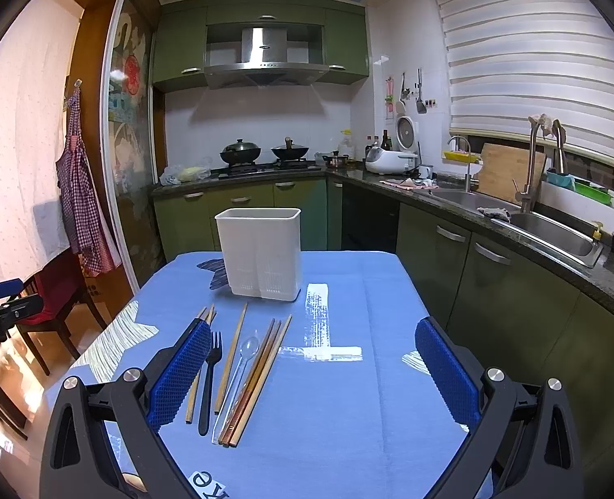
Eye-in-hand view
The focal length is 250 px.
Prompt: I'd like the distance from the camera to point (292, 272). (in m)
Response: Approx. 0.432 m

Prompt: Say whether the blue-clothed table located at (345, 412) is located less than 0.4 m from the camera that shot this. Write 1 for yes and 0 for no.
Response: 1

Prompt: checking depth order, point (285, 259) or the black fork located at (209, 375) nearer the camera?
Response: The black fork located at (209, 375)

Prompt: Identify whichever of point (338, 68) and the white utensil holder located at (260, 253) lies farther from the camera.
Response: Point (338, 68)

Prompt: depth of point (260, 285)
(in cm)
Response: Approx. 45.5 cm

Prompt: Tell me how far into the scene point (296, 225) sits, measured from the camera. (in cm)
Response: Approx. 41.1 cm

